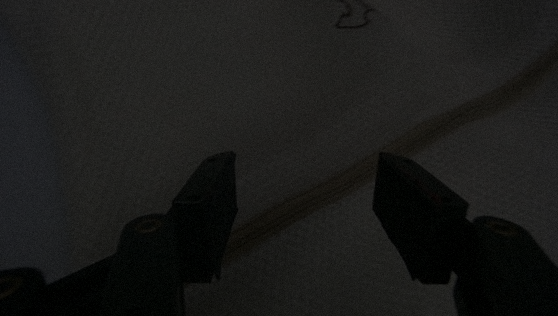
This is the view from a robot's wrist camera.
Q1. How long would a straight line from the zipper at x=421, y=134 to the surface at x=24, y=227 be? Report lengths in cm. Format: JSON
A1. {"result_cm": 20}

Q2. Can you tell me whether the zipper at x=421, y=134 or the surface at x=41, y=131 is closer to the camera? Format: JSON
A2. {"result": "surface at x=41, y=131"}

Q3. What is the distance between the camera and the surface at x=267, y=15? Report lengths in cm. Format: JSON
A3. {"result_cm": 19}

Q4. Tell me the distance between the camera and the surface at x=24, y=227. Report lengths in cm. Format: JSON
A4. {"result_cm": 12}

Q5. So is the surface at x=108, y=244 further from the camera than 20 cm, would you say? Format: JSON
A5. {"result": false}

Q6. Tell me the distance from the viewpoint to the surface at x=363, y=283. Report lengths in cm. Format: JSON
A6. {"result_cm": 13}

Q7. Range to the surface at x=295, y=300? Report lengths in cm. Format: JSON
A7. {"result_cm": 13}

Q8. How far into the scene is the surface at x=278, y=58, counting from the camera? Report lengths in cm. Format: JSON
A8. {"result_cm": 18}

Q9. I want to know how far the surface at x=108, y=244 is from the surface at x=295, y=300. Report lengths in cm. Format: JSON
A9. {"result_cm": 8}

